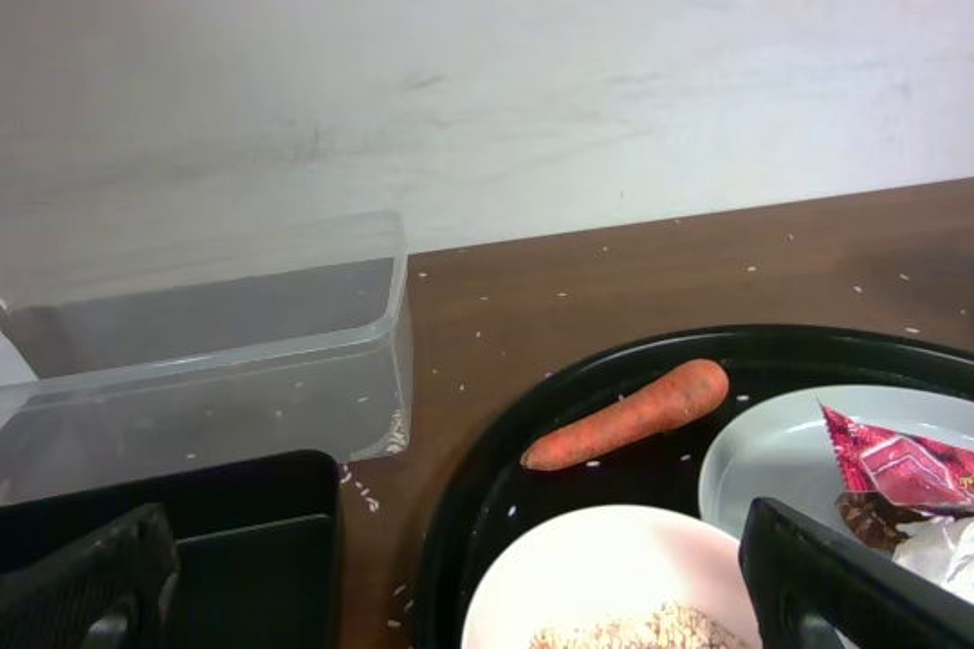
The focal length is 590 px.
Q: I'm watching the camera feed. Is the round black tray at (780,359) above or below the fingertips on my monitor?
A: In the picture, the round black tray at (780,359) is above the fingertips.
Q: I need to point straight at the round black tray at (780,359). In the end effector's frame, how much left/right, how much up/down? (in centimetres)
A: The gripper should go 21cm to the right and 11cm down.
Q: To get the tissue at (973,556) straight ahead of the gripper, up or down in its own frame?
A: To aim directly at the tissue at (973,556), the end effector must shift, in its own frame, down.
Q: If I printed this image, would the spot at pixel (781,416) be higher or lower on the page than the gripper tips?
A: In the image, the spot at pixel (781,416) appears higher than the gripper tips.
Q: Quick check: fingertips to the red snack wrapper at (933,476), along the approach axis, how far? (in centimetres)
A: It's 13cm.
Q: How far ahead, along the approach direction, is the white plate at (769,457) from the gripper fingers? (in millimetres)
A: 171mm from the fingertips.
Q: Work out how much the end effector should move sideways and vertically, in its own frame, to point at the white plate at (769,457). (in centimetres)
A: To center the white plate at (769,457) on the tool axis, the gripper moves 16cm to the right and 12cm down.
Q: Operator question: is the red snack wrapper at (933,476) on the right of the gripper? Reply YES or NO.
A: YES
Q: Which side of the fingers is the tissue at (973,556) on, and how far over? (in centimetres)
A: Roughly 19cm to the right.
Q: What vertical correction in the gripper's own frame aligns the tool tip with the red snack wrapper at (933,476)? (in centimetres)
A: It's 10cm down in the gripper's frame.
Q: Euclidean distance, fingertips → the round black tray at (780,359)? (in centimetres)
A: The gap is 35cm.
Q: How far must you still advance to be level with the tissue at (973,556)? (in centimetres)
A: About 8cm.
